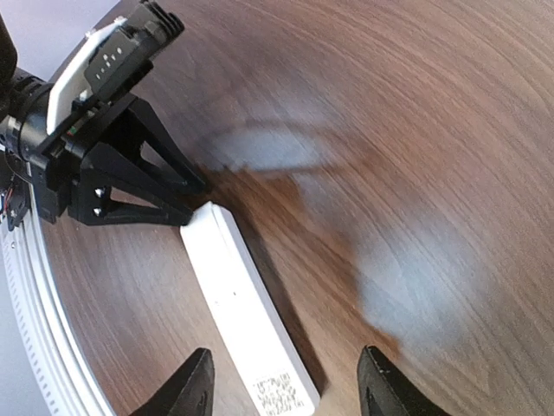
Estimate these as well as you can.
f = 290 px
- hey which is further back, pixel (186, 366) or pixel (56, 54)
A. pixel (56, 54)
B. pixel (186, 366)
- A
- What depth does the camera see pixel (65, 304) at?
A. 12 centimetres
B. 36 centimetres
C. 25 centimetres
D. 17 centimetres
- C
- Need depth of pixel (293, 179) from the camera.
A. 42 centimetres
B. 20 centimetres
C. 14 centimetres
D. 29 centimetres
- B
